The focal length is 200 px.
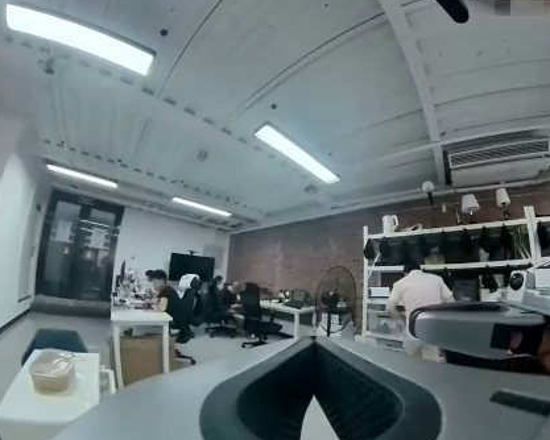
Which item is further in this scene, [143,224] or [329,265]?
[143,224]

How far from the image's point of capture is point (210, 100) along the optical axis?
192.4cm

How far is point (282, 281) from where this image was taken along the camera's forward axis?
14.151 ft

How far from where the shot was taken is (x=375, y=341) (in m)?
2.031

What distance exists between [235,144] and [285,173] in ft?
2.952

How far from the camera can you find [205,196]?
4.291 metres

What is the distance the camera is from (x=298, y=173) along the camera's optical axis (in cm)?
318.6

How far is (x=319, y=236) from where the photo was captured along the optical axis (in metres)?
3.898

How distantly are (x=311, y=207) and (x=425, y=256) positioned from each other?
261.1 cm

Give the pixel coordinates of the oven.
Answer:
(46, 407)

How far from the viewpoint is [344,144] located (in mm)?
2334

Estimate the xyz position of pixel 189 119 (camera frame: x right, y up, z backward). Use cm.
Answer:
(-96.5, 111.5, -209.8)

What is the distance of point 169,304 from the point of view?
231.3 cm

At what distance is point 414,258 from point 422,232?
352 millimetres

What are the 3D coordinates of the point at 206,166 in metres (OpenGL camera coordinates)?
(-1.116, 0.867, -3.221)

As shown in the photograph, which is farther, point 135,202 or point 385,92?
point 135,202

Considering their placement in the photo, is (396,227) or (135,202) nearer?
(396,227)

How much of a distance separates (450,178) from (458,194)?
0.302 metres
